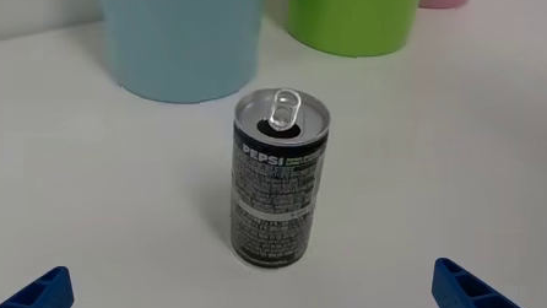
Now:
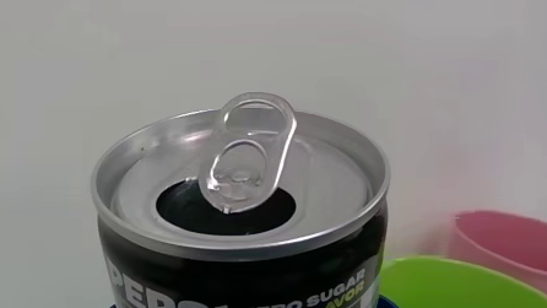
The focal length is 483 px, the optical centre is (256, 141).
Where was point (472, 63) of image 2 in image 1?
out of view
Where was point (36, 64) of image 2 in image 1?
out of view
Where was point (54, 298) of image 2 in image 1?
out of view
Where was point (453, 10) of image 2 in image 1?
out of view
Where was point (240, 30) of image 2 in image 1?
out of view
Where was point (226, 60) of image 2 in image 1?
out of view
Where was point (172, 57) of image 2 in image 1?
out of view
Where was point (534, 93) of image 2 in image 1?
out of view
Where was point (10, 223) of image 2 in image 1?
out of view
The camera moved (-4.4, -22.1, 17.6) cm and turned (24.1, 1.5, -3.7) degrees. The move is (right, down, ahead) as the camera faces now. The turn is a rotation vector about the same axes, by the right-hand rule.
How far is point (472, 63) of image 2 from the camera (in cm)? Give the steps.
Match in image 1: out of view, so can't triangulate
Estimated depth ~ 53.2 cm
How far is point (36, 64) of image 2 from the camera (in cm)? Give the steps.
Match in image 1: out of view, so can't triangulate
Estimated depth ~ 30.6 cm
